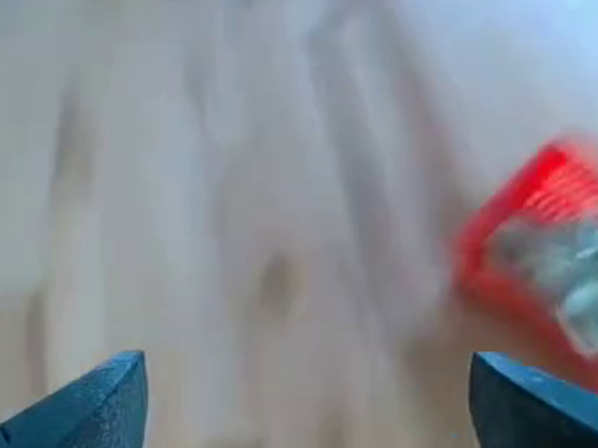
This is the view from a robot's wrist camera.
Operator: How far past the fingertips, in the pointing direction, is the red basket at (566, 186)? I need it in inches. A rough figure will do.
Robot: 10 inches
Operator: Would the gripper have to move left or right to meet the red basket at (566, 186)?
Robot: Right
